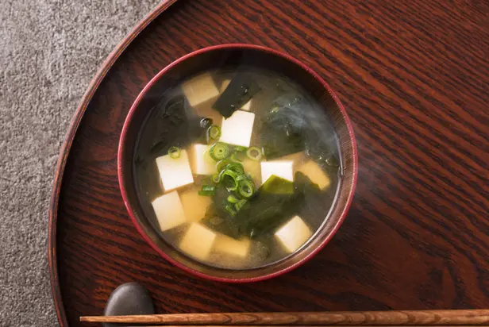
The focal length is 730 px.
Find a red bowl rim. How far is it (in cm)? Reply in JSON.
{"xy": [125, 136], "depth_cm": 34.1}
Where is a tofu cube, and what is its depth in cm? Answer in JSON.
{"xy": [175, 171], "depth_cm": 36.7}
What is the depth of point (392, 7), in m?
0.39
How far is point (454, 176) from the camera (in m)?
0.38
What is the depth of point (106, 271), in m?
0.37
